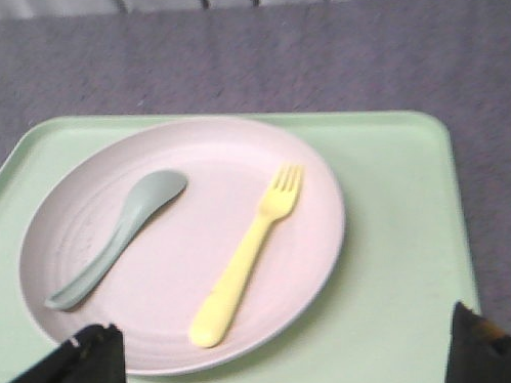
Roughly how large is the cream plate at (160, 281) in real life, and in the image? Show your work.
Physical size ≈ 21.8 cm
Opposite edges: (31, 314), (334, 179)
Size in the image = √((334 − 31)² + (314 − 179)²) = 332 px
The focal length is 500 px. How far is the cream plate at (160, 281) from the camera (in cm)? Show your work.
Distance = focal length × physical size ÷ size in the image = 500 × 21.8 ÷ 332 = 32.8 cm
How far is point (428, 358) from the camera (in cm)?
29.4
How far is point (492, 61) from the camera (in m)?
0.477
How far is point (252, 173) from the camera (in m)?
0.409
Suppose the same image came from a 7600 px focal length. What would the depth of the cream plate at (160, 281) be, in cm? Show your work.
Distance = focal length × physical size ÷ size in the image = 7600 × 21.8 ÷ 332 = 499.0 cm
